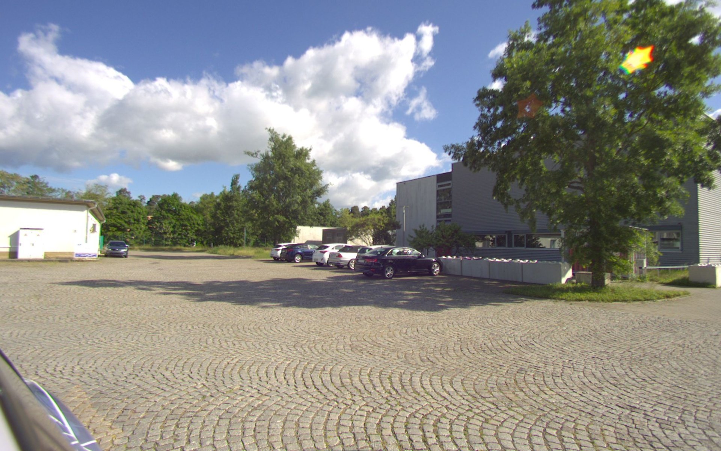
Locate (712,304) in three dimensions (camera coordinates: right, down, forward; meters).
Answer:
(9.71, 2.11, 10.18)

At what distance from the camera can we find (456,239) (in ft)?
88.8

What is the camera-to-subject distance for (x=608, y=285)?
11.9 metres

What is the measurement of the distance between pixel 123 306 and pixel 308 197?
2520cm

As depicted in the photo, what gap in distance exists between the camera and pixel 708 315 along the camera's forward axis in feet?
28.2

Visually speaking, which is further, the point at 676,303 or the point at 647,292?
the point at 647,292

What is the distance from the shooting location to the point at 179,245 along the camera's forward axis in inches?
2948

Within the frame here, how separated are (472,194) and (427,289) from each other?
66.0 ft

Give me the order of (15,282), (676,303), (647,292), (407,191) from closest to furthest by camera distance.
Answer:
(676,303) < (647,292) < (15,282) < (407,191)

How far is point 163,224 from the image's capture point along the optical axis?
74.1 metres

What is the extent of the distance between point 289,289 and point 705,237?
21020mm

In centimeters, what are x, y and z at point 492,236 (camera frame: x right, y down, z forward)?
(1106, 99, 3009)

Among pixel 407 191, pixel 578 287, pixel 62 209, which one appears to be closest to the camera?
pixel 578 287

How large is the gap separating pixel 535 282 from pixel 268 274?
44.1ft

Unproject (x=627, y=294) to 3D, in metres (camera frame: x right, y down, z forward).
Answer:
(7.92, 2.00, 10.89)

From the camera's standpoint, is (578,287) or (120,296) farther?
(578,287)

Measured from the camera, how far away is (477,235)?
101 feet

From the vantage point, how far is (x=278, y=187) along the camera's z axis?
1327 inches

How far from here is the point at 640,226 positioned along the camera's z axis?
37.8ft

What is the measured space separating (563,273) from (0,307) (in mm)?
17009

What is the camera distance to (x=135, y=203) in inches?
2891

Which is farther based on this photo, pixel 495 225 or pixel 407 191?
pixel 407 191

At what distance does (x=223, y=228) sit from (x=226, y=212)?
316 centimetres
